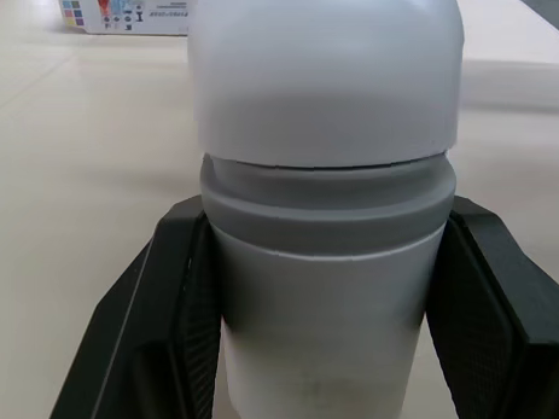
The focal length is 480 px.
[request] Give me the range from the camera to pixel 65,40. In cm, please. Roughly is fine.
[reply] 36 cm.
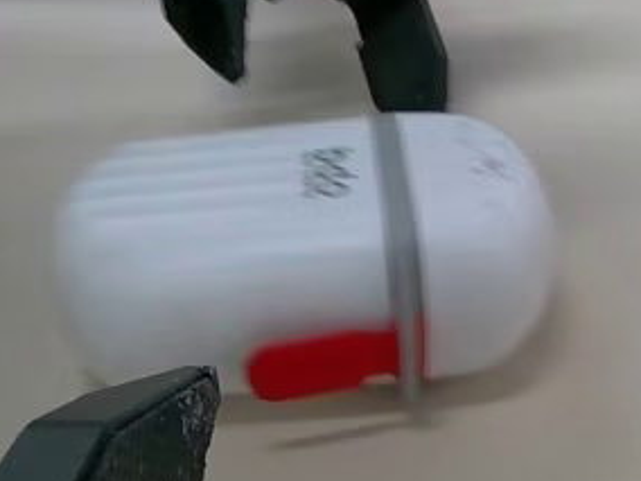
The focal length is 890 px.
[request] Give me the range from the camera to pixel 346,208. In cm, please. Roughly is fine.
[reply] 19 cm.
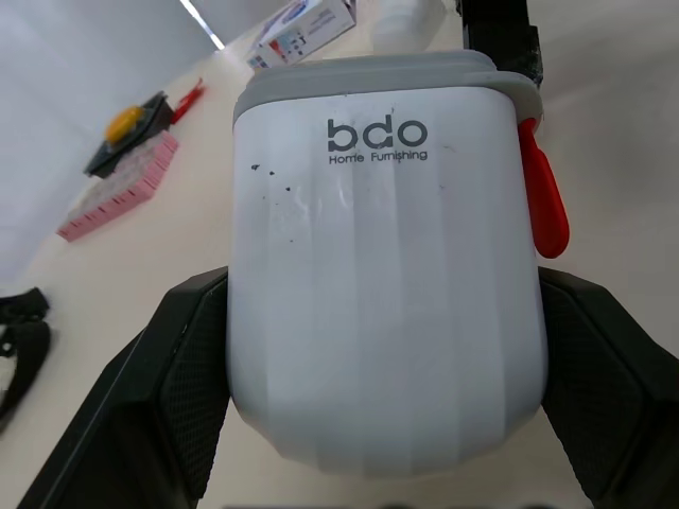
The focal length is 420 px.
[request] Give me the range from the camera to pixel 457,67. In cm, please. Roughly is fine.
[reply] 9 cm.
